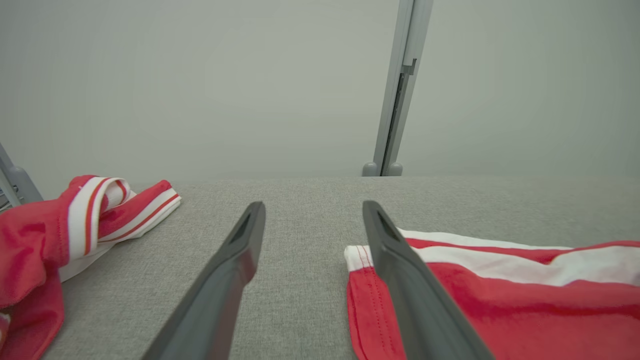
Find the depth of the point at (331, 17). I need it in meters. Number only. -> 0.506
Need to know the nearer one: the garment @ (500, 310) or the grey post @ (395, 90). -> garment
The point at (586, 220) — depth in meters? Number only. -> 0.279
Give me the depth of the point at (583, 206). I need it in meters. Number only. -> 0.310
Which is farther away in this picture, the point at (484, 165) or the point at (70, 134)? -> point at (484, 165)
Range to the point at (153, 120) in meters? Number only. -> 0.585
